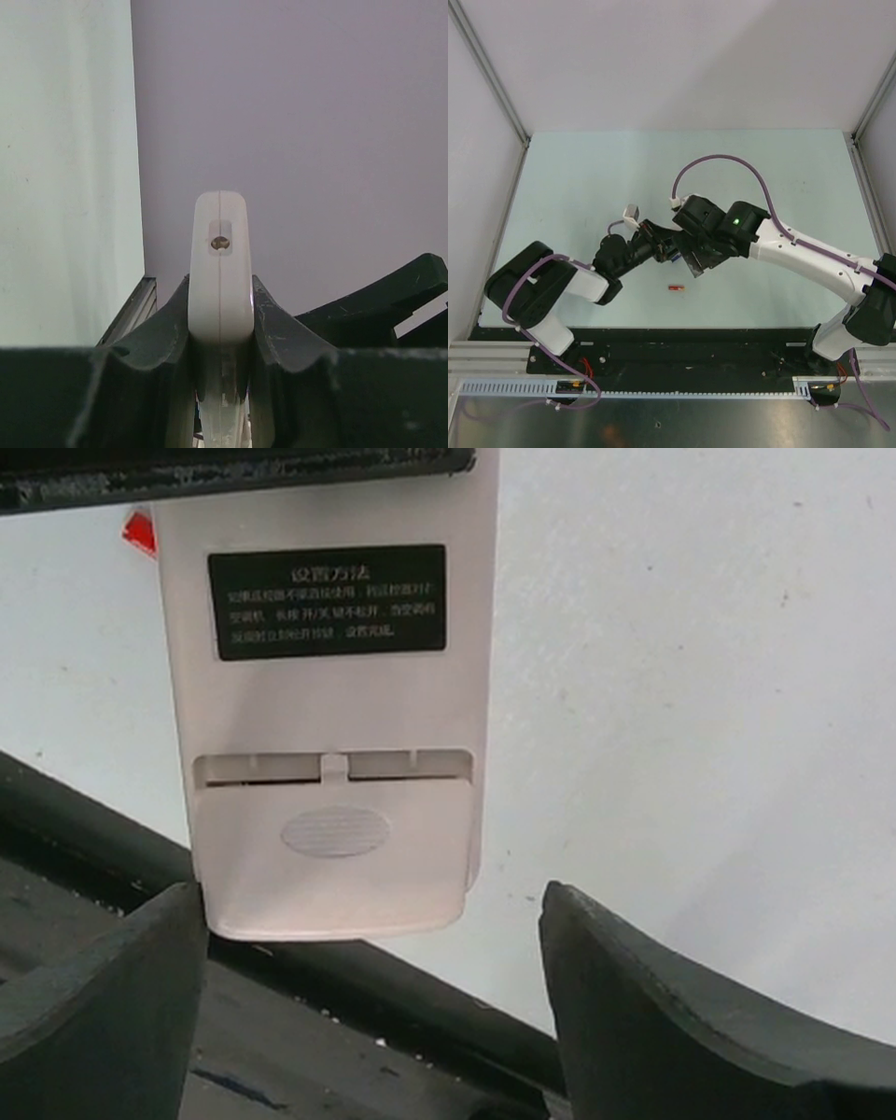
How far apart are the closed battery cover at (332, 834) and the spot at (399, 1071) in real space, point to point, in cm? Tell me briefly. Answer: 27.3 cm
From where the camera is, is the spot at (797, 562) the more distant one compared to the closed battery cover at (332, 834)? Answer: Yes
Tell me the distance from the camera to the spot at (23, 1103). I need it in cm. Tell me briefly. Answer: 6.9 cm.
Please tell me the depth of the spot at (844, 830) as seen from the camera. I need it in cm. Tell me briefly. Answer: 35.6 cm.
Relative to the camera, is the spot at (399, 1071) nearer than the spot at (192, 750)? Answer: No
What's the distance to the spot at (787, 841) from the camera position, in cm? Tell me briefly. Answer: About 35.5 cm from the camera.
